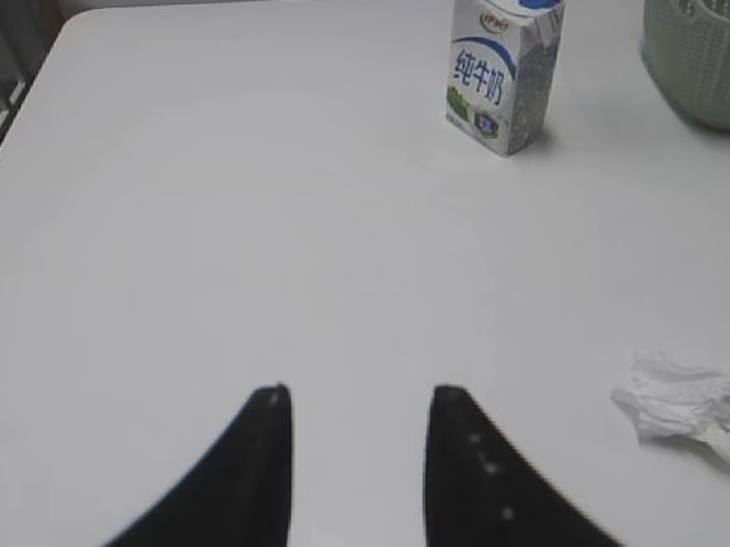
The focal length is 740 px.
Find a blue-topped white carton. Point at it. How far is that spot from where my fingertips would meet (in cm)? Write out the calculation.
Where the fingertips would meet: pixel (358, 446), depth ≈ 12.0 cm
Blue-topped white carton: pixel (507, 27), depth ≈ 45.6 cm
Forward = object depth - fingertip depth = 45.6 - 12.0 = 33.6 cm
Right of the fingertips ≈ 9.8 cm
Down from the fingertips ≈ -16.7 cm
Straight-line distance = √(forward² + right² + down²) = √(33.6² + 9.8² + (-16.7)²) = 38.8 cm
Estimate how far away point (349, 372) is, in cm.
40.5
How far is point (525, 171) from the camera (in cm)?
50.8
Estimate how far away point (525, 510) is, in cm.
8.2
